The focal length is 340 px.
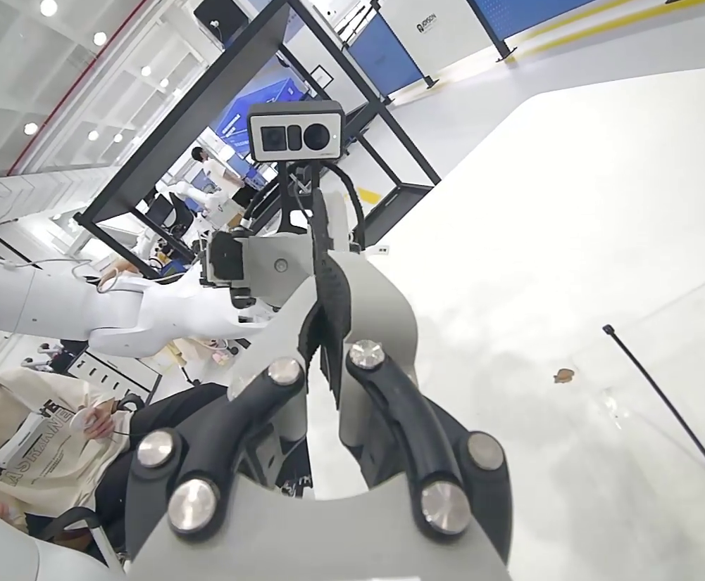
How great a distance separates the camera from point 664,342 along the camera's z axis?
0.706 feet

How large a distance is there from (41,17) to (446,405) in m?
4.827

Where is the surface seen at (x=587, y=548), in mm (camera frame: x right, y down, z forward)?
(122, 135, 186)

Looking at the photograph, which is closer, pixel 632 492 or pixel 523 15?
pixel 632 492

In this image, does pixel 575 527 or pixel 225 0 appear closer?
pixel 575 527

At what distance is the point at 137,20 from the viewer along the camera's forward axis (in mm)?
3491

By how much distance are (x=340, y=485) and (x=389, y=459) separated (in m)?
0.275

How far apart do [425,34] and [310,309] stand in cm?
286.3

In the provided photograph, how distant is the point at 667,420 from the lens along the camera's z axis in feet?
0.634

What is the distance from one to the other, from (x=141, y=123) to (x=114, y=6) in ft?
5.164

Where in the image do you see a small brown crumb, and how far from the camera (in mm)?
(564,374), 250 mm

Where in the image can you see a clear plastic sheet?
(702, 339)

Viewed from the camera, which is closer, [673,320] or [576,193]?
[673,320]

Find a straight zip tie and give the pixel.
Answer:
(670, 406)

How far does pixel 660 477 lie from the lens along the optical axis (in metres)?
0.181

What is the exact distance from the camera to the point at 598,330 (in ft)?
0.823

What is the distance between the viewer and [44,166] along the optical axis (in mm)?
3937

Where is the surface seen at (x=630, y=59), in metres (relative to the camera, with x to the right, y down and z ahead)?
(1.073, -0.876, 1.202)

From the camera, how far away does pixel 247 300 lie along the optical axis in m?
0.214

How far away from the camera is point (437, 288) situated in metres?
0.406
